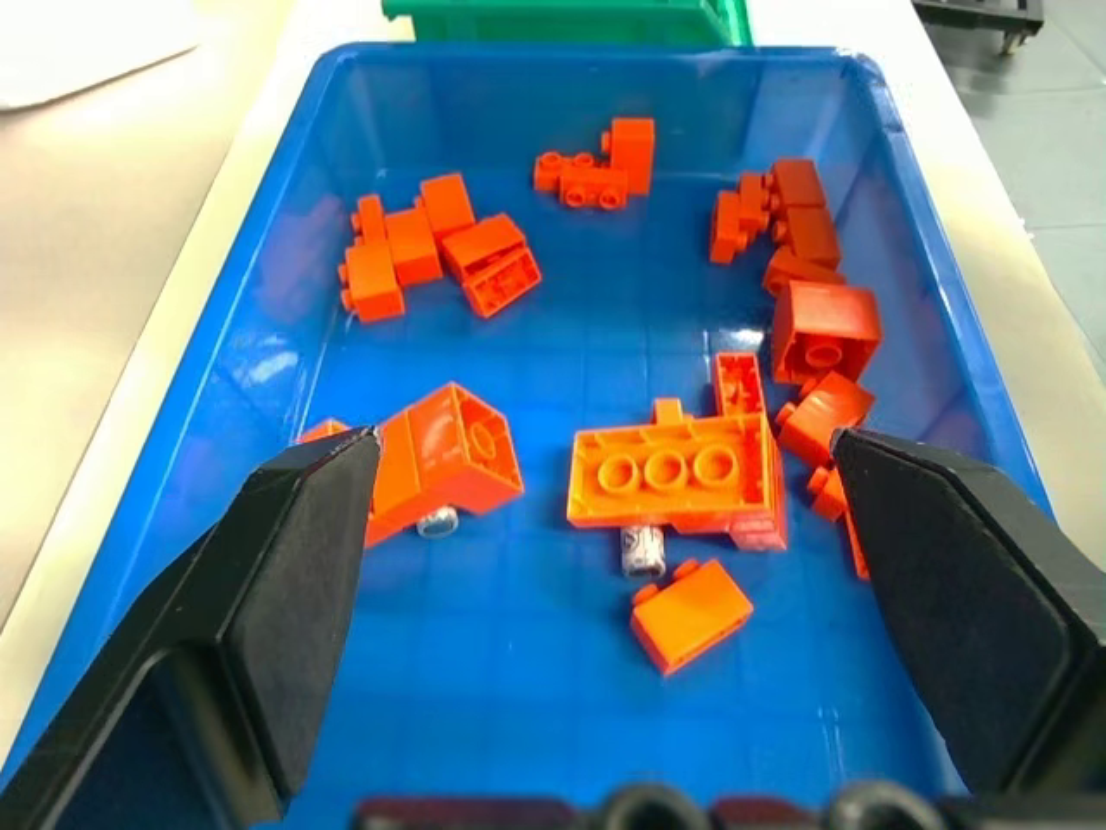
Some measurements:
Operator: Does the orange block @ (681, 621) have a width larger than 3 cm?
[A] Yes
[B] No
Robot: B
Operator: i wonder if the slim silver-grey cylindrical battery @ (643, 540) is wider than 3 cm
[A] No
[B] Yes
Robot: A
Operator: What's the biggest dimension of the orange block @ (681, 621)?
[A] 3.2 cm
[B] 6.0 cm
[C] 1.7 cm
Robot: A
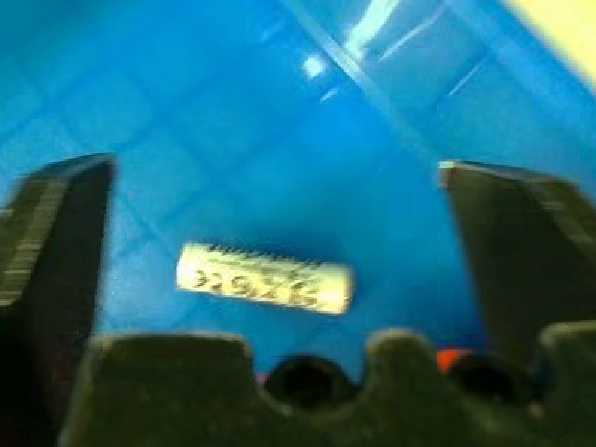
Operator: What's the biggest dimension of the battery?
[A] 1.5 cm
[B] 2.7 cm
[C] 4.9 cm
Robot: C
